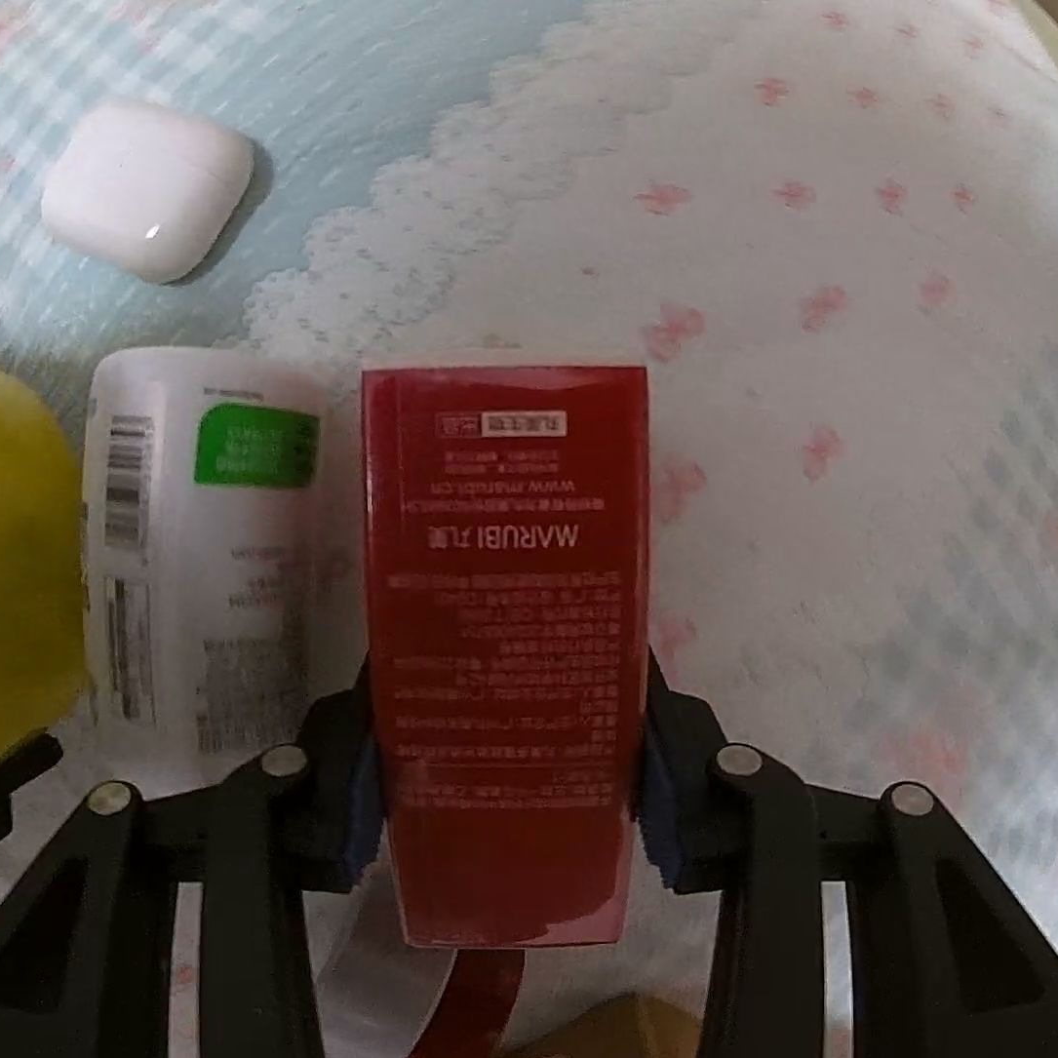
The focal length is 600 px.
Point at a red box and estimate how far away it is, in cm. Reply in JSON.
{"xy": [504, 569], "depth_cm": 8.4}
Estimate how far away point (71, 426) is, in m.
0.13
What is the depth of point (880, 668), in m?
0.14
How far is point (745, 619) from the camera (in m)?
0.14
